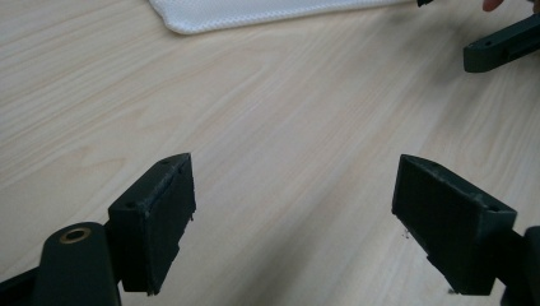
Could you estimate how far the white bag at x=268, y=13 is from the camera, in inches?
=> 9.2 inches
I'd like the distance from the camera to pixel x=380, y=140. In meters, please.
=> 0.185 meters
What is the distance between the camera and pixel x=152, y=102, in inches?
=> 7.1 inches
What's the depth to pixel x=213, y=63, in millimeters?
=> 206 millimeters
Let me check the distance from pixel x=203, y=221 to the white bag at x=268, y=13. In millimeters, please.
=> 181 millimeters
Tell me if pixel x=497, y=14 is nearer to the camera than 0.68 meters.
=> yes
